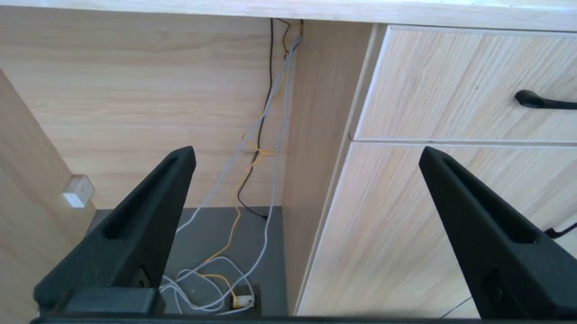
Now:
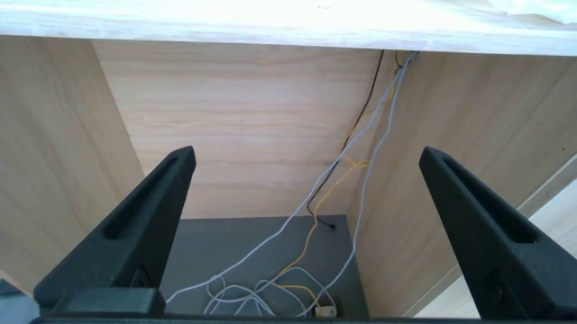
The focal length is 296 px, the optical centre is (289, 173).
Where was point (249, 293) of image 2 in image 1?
[168, 282]
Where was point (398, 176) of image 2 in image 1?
[296, 166]
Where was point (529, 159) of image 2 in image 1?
[337, 140]
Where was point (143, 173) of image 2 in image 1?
[64, 161]
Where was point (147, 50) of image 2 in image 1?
[33, 35]
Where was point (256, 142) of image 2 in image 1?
[170, 130]
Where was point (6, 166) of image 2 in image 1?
out of view
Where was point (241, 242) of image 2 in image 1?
hidden
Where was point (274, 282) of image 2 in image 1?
[196, 271]
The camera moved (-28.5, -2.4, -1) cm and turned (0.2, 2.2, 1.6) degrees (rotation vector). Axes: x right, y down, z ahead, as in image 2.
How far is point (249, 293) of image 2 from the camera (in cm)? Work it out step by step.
In image 1: (168, 282)
Lens distortion: small
With the camera's turn undone = (168, 282) rotated by (-0.2, -2.2, -1.6) degrees = (158, 289)
Parallax in x = 158 − 249 = -91 px
Pixels from centre = 158 − 289 = -131 px
Depth = (focal length × move right − pixels from centre × move ahead) ÷ parallax = (296 × (-28.5) − (-131) × (-1)) ÷ (-91) = (-8436 − 131) ÷ (-91) = -8567 ÷ (-91) = 94.1 cm
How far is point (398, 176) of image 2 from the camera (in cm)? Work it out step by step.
In image 1: (296, 166)
Lens distortion: small
With the camera's turn undone = (296, 166) rotated by (-0.2, -2.2, -1.6) degrees = (284, 167)
Parallax in x = 284 − 398 = -114 px
Pixels from centre = 284 − 289 = -5 px
Depth = (focal length × move right − pixels from centre × move ahead) ÷ parallax = (296 × (-28.5) − (-5) × (-1)) ÷ (-114) = (-8436 − 5) ÷ (-114) = -8441 ÷ (-114) = 74.0 cm
